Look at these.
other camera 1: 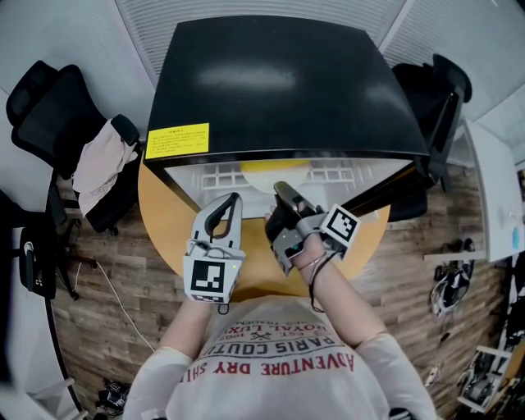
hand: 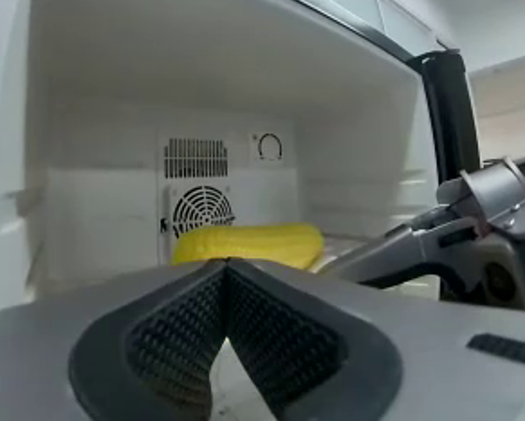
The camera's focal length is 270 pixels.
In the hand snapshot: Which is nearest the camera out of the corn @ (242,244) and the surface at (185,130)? I'd say the corn @ (242,244).
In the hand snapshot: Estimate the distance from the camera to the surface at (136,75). About 18.2cm.
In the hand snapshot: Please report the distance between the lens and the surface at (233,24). 13.4cm from the camera.
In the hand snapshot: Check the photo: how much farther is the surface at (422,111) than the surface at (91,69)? Close to 11.9cm.
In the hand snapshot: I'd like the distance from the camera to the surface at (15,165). The camera is 7.9cm from the surface at (15,165).
